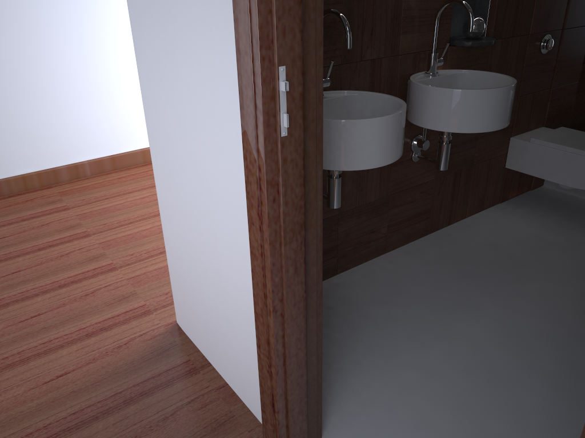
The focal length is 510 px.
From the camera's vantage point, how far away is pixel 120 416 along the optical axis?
1635 mm

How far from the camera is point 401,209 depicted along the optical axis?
8.11 ft

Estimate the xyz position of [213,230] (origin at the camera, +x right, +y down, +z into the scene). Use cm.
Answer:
(-23, 3, 147)

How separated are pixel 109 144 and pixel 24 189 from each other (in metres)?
0.63

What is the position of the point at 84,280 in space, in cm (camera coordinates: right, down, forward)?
(-97, 29, 236)

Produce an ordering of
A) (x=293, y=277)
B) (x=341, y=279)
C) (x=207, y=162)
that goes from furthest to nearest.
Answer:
1. (x=341, y=279)
2. (x=207, y=162)
3. (x=293, y=277)

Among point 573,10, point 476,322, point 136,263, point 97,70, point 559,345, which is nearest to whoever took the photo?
point 559,345

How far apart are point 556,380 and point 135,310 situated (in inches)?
64.2

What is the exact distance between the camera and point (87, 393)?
1.73 m

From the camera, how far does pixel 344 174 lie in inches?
84.8

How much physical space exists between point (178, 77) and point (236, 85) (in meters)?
0.32

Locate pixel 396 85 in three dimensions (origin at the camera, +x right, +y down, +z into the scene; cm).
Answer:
(44, -57, 215)

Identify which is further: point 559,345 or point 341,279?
point 341,279

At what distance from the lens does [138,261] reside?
8.21 feet

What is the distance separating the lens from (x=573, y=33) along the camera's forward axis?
111 inches

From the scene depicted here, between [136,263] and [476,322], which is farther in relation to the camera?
[136,263]

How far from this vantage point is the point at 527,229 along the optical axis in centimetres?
272

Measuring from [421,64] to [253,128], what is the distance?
4.68ft

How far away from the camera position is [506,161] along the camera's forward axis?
2.88 meters

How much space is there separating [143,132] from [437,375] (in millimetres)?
2777

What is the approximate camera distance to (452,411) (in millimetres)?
1628

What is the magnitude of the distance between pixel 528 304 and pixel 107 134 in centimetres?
287

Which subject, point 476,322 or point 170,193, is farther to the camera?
point 476,322
